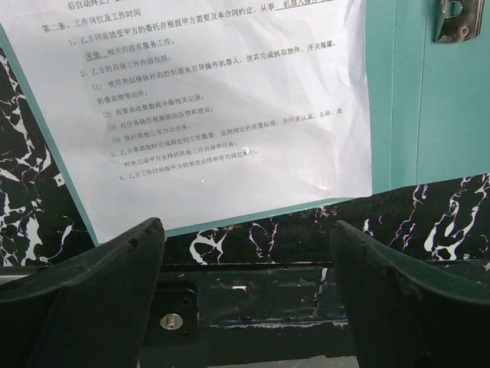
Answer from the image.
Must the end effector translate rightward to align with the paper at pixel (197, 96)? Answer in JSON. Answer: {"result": false}
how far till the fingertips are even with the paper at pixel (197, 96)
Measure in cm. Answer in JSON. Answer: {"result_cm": 9.8}
